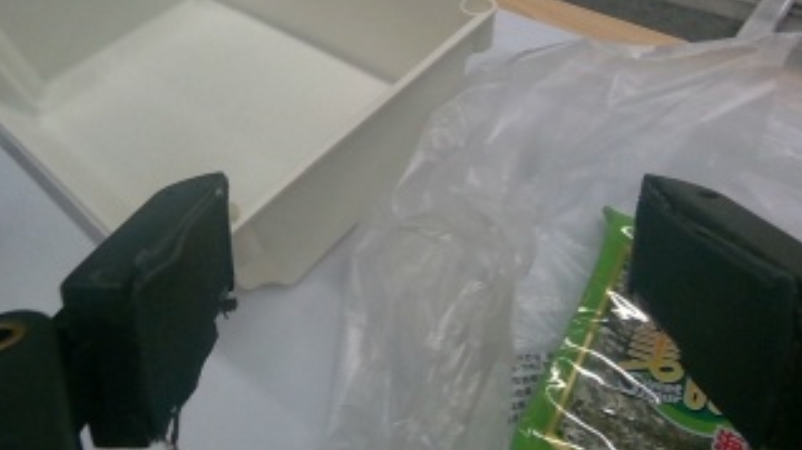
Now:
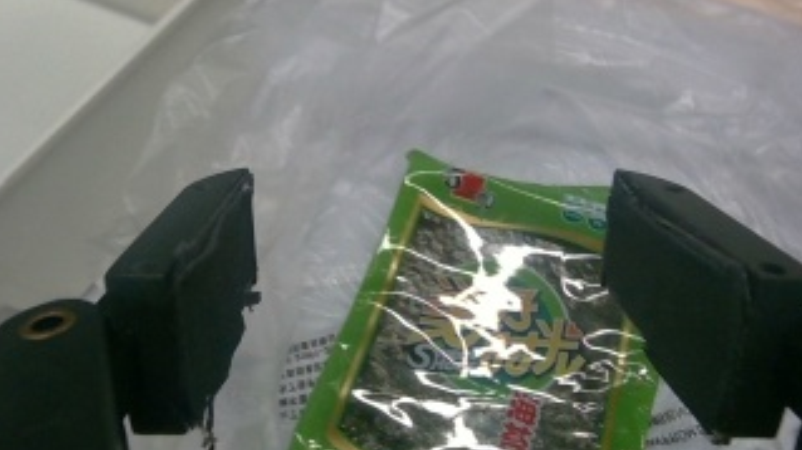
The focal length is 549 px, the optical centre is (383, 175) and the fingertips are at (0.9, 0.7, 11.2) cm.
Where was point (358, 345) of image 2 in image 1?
[571, 365]
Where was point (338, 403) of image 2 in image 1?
[554, 412]
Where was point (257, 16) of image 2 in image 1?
[507, 71]
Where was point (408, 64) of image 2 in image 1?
[631, 131]
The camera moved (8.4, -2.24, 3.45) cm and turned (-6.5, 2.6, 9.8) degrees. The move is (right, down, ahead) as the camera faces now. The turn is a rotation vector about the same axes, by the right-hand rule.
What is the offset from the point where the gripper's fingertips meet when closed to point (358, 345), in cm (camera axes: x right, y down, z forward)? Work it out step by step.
Same point in image 1: (571, 365)
Lens distortion: small
Corrected for the turn = (571, 365) rotated by (6.5, -2.6, -9.8) degrees = (562, 265)
Parallax in x = 562 - 358 = 204 px
Pixels from centre = 562 - 383 = 179 px
Depth = (focal length · move right - pixels from centre · move ahead) / parallax = (549 · 8.4 - 179 · 3.45) / 204 = (4611.6 - 617.55) / 204 = 3994.05 / 204 = 19.6 cm
Right of the camera = (x - centre x) · depth / focal length = (358 - 383) · 19.6 / 549 = -0.9 cm
Down from the camera = (y - centre y) · depth / focal length = (345 - 175) · 19.6 / 549 = 6.1 cm
From the fingertips = (right, down, depth) - fingertips = (-0.9, 6.1, 19.6) - (0.9, 0.7, 11.2) = (-1.8, 5.4, 8.4) cm
Would the fingertips close on that exact spot? no
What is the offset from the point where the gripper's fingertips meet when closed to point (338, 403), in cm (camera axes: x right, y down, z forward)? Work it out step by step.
Same point in image 1: (554, 412)
Lens distortion: small
Corrected for the turn = (554, 412) rotated by (6.5, -2.6, -9.8) degrees = (552, 311)
Parallax in x = 552 - 338 = 214 px
Pixels from centre = 552 - 383 = 169 px
Depth = (focal length · move right - pixels from centre · move ahead) / parallax = (549 · 8.4 - 169 · 3.45) / 214 = (4611.6 - 583.05) / 214 = 4028.55 / 214 = 18.8 cm
Right of the camera = (x - centre x) · depth / focal length = (338 - 383) · 18.8 / 549 = -1.5 cm
Down from the camera = (y - centre y) · depth / focal length = (403 - 175) · 18.8 / 549 = 7.8 cm
From the fingertips = (right, down, depth) - fingertips = (-1.5, 7.8, 18.8) - (0.9, 0.7, 11.2) = (-2.4, 7.1, 7.6) cm
Would the fingertips close on that exact spot? no
